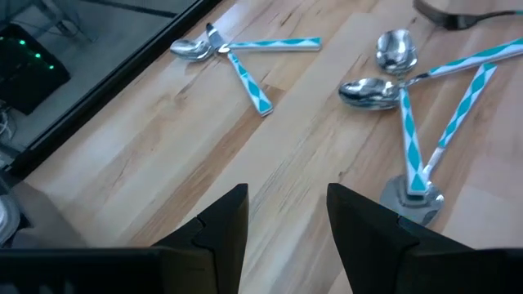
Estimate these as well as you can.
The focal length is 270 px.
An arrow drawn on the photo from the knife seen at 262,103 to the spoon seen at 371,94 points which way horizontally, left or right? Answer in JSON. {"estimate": "right"}
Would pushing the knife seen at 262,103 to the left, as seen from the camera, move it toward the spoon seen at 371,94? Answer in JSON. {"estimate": "no"}
